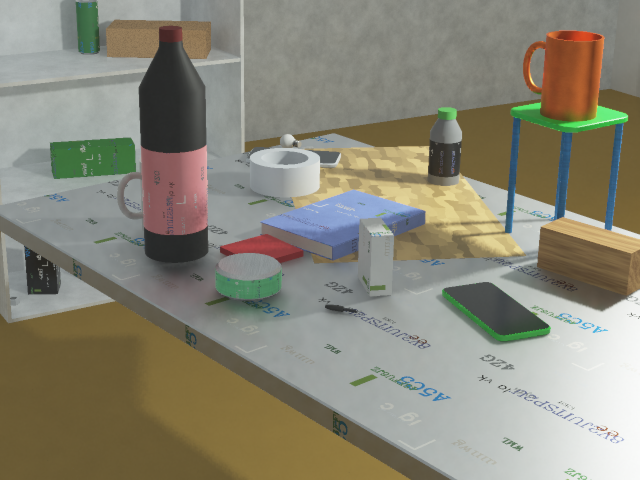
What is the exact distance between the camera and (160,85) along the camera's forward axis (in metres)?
1.53

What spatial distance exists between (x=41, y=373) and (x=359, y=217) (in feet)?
3.75

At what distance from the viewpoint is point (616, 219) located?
11.830ft

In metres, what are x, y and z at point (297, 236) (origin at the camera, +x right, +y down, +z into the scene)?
(-0.032, -0.005, 1.665)

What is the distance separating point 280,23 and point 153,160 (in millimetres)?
2766

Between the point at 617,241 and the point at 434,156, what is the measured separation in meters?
0.46

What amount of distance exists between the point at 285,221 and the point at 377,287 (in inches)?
9.83

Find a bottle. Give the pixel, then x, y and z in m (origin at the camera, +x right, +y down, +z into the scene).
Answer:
(445, 149), at (0.203, -0.146, 1.920)

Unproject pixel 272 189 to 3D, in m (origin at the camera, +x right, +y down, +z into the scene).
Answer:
(-0.075, -0.080, 1.873)

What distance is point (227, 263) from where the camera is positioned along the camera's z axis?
151.8cm

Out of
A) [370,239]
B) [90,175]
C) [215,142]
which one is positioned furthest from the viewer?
[215,142]

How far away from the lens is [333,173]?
199.5 cm

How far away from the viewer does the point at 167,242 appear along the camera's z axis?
1600 millimetres

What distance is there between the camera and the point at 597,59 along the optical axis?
1.60 metres

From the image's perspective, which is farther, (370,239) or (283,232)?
(283,232)

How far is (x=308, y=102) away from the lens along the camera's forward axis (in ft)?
14.48

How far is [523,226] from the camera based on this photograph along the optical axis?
1.77 metres

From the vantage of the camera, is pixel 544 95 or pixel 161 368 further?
pixel 161 368
